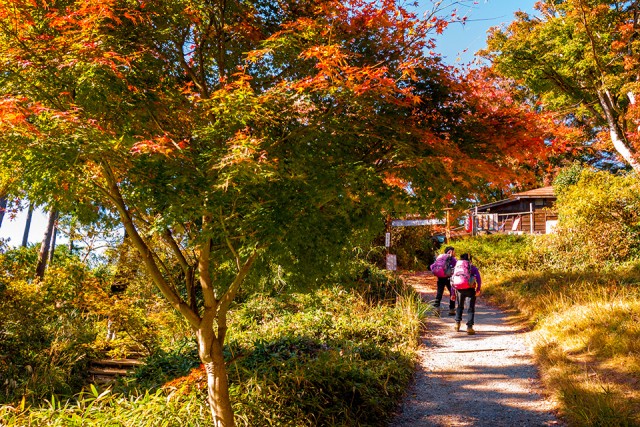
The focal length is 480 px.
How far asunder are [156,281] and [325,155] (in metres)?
2.06

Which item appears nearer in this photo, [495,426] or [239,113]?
[239,113]

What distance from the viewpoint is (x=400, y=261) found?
2017 centimetres

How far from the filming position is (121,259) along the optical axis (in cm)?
913

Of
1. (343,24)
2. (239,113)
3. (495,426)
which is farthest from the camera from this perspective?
(495,426)

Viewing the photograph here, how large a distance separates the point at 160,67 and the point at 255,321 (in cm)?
622

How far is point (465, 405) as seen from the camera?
577cm

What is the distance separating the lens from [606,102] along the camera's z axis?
15.5 metres

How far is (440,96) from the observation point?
14.2ft

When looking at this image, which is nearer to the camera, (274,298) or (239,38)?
(239,38)

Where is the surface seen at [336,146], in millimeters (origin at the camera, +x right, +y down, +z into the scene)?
(136, -553, 3965)

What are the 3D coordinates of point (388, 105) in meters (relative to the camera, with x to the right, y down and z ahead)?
(0.57, -0.90, 4.00)

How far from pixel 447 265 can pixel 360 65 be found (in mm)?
6967

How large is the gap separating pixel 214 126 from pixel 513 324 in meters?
7.70

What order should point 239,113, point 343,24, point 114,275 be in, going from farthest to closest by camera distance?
point 114,275
point 343,24
point 239,113

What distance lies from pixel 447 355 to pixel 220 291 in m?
4.04

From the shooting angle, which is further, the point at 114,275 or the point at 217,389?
the point at 114,275

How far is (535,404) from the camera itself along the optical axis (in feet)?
18.3

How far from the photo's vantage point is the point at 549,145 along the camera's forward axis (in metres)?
5.08

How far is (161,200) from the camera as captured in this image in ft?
11.0

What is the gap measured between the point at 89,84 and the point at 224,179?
132 centimetres

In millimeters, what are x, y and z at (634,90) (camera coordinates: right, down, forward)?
(8562, -3348, 13070)

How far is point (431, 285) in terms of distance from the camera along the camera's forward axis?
622 inches
